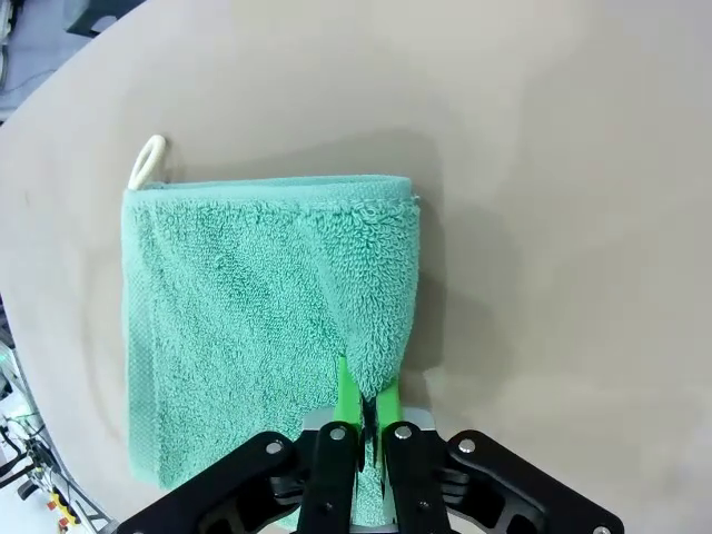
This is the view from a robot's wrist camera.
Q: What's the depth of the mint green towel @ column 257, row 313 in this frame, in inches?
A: 6.4 inches
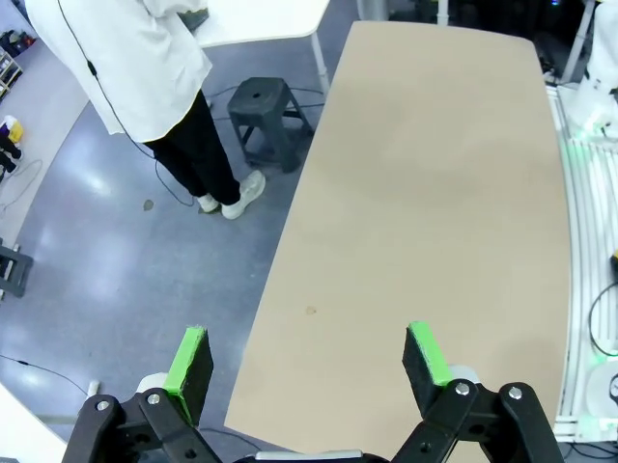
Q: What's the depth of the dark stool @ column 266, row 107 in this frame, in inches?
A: 61.5 inches
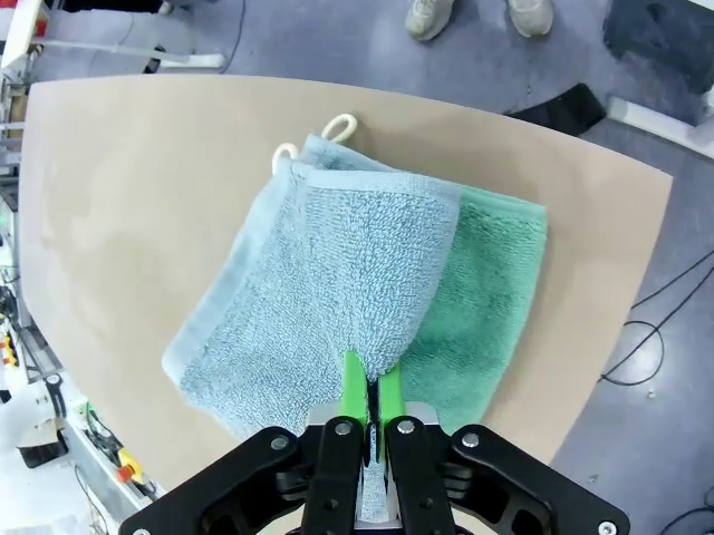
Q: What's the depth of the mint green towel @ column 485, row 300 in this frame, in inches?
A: 8.8 inches
